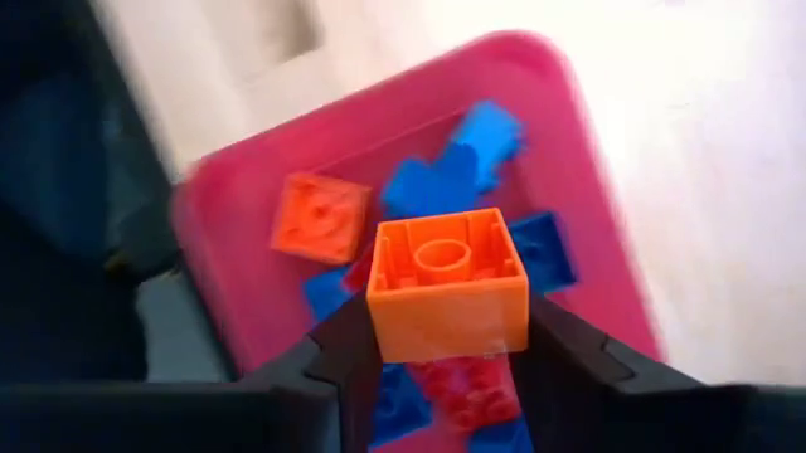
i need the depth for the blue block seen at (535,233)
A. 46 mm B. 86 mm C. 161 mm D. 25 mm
C. 161 mm
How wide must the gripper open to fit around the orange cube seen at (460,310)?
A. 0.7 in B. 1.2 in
B. 1.2 in
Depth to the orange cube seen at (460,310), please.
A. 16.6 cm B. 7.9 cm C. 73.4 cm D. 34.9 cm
B. 7.9 cm
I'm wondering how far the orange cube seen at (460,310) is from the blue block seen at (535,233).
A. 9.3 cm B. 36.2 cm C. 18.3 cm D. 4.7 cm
A. 9.3 cm
